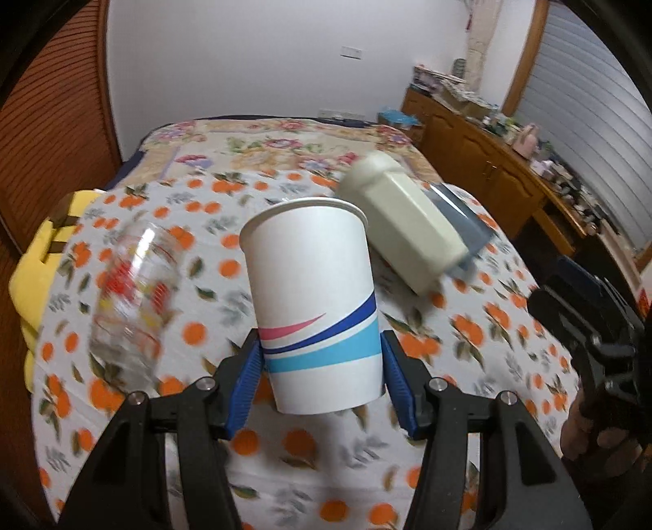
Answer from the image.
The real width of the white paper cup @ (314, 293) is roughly 5.2 cm.
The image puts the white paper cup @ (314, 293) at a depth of 9.3 cm.
